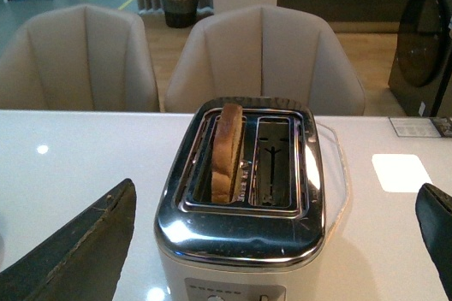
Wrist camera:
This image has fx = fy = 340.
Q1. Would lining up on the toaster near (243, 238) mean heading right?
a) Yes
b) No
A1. b

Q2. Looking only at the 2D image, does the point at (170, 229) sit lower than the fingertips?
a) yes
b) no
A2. a

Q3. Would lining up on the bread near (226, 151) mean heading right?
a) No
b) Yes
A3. a

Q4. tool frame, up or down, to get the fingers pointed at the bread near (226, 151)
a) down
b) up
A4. a

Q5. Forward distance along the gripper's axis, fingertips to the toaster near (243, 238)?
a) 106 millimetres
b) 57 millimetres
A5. a

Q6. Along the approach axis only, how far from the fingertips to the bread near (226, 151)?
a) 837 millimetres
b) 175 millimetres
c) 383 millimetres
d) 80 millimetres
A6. b

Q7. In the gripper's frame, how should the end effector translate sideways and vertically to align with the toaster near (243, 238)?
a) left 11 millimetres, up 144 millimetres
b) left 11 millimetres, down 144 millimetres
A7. b

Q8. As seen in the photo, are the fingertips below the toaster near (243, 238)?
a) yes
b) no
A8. b

